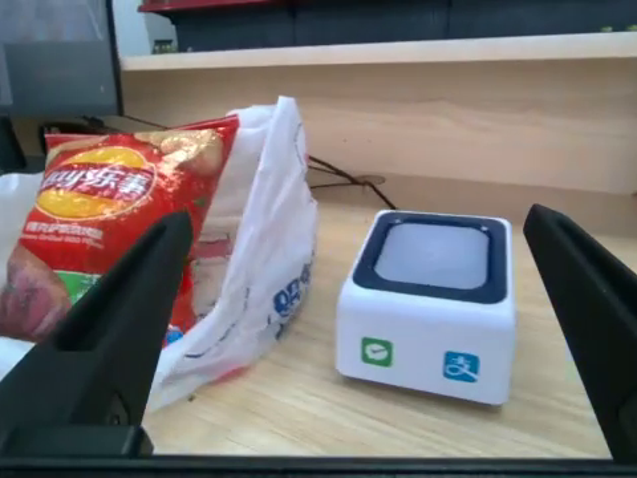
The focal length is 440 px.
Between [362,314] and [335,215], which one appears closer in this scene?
[362,314]

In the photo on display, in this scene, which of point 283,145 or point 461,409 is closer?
point 461,409

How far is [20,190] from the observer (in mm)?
370

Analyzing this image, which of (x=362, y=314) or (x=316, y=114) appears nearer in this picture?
(x=362, y=314)

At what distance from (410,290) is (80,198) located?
0.234 m

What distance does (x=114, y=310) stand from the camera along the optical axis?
85 millimetres

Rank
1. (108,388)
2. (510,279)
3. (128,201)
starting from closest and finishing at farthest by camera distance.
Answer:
(108,388) < (510,279) < (128,201)

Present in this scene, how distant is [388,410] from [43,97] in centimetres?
72.5

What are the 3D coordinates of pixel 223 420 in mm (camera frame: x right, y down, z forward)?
(-56, 107, 256)

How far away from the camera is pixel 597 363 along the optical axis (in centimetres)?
8.7

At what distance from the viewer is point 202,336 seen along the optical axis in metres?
0.253

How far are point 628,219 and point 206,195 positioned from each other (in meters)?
0.434

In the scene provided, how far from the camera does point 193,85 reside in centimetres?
73.8

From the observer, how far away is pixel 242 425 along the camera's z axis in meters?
0.251

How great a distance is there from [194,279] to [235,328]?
0.092 metres

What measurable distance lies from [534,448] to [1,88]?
0.856 metres

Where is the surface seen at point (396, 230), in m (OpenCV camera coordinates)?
(0.054, -0.006, 0.304)

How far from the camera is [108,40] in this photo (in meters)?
0.646

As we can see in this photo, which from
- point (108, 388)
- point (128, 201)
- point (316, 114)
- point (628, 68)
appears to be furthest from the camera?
point (316, 114)

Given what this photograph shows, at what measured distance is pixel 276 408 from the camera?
0.261 metres

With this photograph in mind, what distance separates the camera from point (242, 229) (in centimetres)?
28.2

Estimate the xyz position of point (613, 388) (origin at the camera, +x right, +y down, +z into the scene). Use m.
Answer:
(0.057, 0.029, 0.081)

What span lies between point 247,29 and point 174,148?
6.661ft
